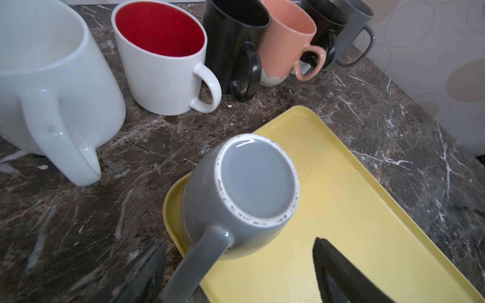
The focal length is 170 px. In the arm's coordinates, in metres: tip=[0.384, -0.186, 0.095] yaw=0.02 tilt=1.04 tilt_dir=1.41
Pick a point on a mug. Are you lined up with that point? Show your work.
Mug: pixel (249, 188)
Going straight down, the gripper lands at: (238, 250)
Gap right in the image ≈ 0.001 m
Gap up in the image ≈ 0.027 m
Image right, in the arm's axes = (cos(yaw), sin(yaw)) = (cos(0.02), sin(0.02)) = (1.000, 0.020)
Image up, in the arm's axes = (-sin(yaw), cos(yaw)) = (-0.020, 1.000)
Move = gap right × image right + gap up × image up = 0.001 × (1.000, 0.020) + 0.027 × (-0.020, 1.000) = (0.000, 0.027) m
New position = tip + move = (0.384, -0.186) + (0.000, 0.027) = (0.384, -0.159) m
Distance to move = √(0.000² + 0.027²) = 0.027 m
Lined up (within 0.02 m)? 0.027 ≥ 0.02, so no
